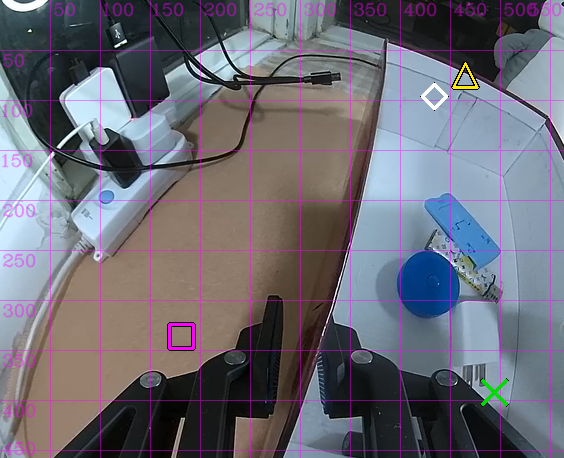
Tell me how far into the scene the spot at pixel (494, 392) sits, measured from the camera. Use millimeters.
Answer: Around 138mm.
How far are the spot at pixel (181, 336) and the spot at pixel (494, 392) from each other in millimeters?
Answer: Around 240mm.
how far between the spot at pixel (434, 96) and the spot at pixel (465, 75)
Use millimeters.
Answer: Around 41mm.
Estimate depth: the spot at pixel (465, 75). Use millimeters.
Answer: Around 181mm.
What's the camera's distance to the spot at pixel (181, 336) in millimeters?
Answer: Around 169mm.
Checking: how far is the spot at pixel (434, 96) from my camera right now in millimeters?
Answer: Around 216mm.
